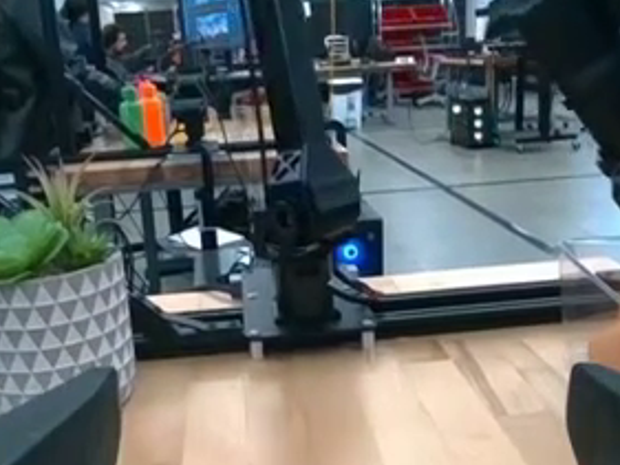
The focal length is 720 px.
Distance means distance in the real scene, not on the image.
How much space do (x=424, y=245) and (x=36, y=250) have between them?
344.0cm

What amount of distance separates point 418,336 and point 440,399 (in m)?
0.133

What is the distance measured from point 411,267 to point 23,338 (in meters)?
3.090

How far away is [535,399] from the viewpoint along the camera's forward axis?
561mm

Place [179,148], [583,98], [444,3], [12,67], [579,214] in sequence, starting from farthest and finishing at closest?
[444,3], [579,214], [179,148], [12,67], [583,98]

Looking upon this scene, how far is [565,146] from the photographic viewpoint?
20.090 feet

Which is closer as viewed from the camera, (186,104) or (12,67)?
(12,67)

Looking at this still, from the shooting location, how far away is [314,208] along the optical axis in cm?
65.1

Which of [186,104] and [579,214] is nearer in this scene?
[186,104]

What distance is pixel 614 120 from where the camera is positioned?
0.468 meters

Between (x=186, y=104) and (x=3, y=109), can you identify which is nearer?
(x=3, y=109)

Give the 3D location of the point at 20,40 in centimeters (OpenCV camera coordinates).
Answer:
(-72.3, -47.8, 179.1)

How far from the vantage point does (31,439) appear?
77 mm

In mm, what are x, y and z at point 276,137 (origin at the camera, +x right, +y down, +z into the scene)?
(-31, -87, 670)

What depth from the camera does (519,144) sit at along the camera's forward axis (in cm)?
625.4

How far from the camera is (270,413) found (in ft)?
1.838

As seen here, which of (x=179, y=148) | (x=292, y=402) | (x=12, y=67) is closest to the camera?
(x=292, y=402)

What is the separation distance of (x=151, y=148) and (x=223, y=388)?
4.946 feet

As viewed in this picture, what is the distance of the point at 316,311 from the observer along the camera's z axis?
689 mm

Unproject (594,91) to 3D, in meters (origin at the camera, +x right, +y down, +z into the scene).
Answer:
(0.182, -0.090, 0.471)

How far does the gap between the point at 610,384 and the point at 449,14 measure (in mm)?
6095

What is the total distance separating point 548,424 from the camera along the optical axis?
20.73 inches

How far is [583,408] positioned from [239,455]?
1.421ft
